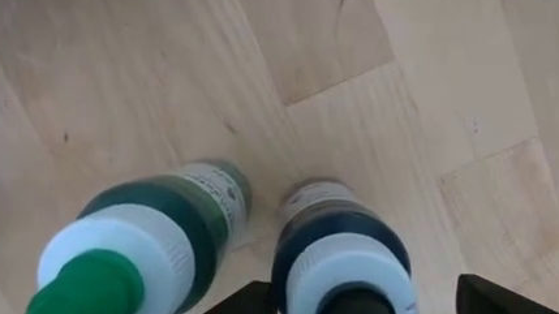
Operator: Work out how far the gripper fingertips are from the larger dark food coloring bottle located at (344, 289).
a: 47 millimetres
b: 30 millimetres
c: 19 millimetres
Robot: b: 30 millimetres
